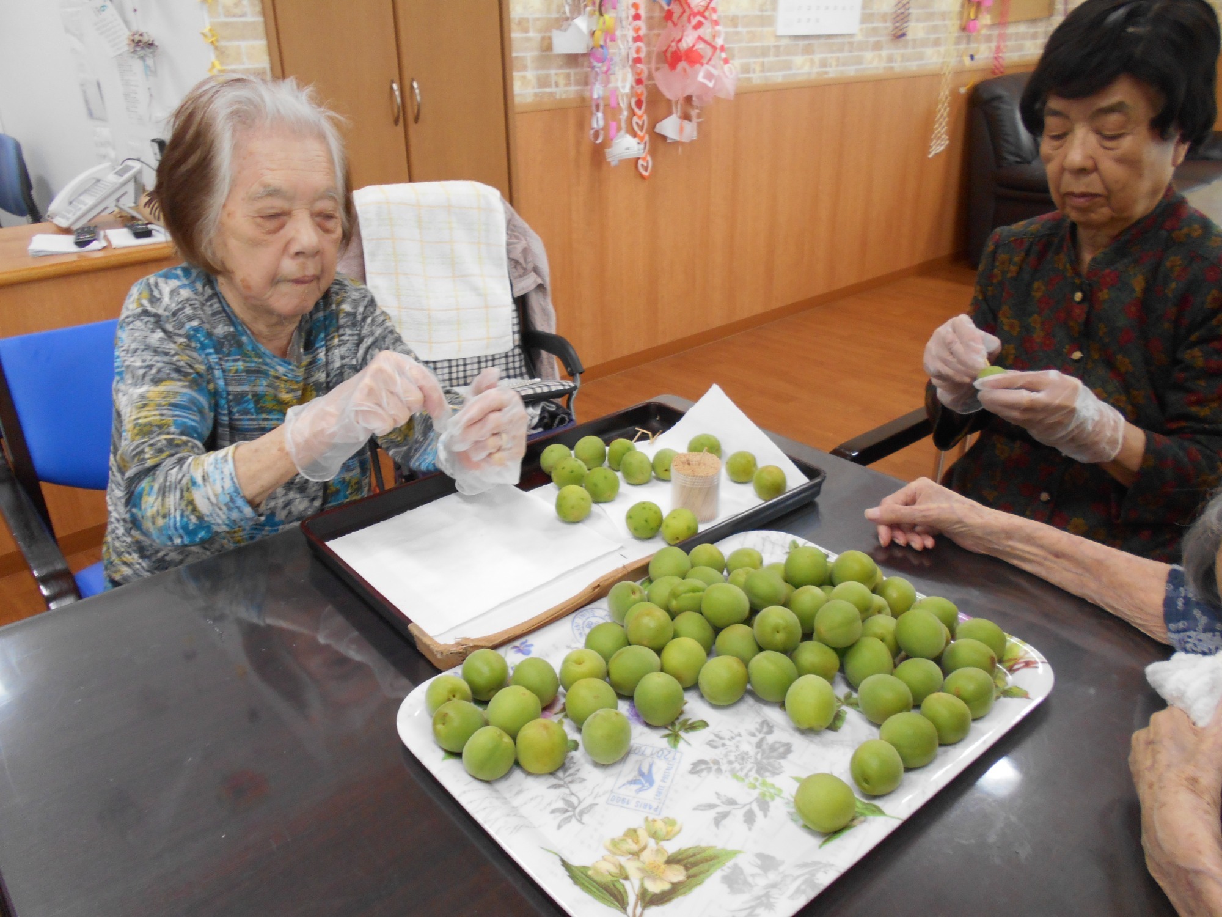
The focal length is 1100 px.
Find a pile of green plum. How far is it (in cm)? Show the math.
Location: (734, 656)
Edge pixels: (426, 696), (1003, 647)
Size in the image = √((1003 − 426)² + (696 − 647)²) = 579 px
True size ≈ 46.3 cm
Distance from the camera = focal length × true size ÷ size in the image = 1100 × 46.3 ÷ 579 = 88.0 cm
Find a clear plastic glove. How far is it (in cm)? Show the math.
Location: (359, 413)
Edge pixels: (288, 455), (429, 371)
Size in the image = √((429 − 288)² + (455 − 371)²) = 164 px
True size ≈ 16.3 cm
Distance from the camera = focal length × true size ÷ size in the image = 1100 × 16.3 ÷ 164 = 109.3 cm
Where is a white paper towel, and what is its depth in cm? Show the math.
Location: (468, 554)
Edge pixels: (351, 566), (612, 541)
Size in the image = √((612 − 351)² + (566 − 541)²) = 262 px
True size ≈ 25.9 cm
Distance from the camera = focal length × true size ÷ size in the image = 1100 × 25.9 ÷ 262 = 108.7 cm
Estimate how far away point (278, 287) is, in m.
1.191
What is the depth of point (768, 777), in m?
0.820
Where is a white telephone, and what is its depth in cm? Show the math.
Location: (96, 194)
Edge pixels: (47, 217), (139, 172)
Size in the image = √((139 − 47)² + (217 − 172)²) = 102 px
True size ≈ 20.7 cm
Distance from the camera = focal length × true size ÷ size in the image = 1100 × 20.7 ÷ 102 = 223.2 cm
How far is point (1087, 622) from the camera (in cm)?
97.4
